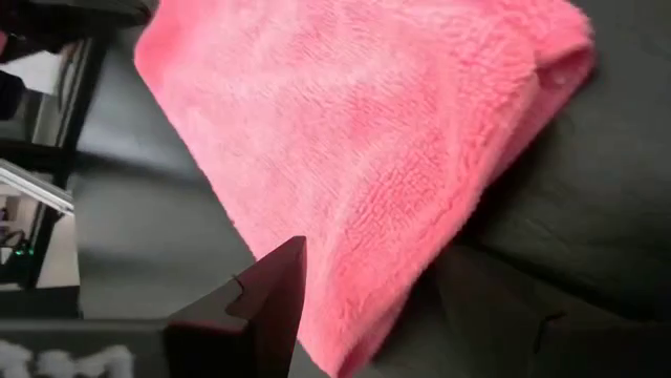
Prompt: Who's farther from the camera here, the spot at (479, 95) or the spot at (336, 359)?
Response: the spot at (336, 359)

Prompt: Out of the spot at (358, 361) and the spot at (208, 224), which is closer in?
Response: the spot at (358, 361)

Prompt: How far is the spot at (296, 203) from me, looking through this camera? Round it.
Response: 15 cm

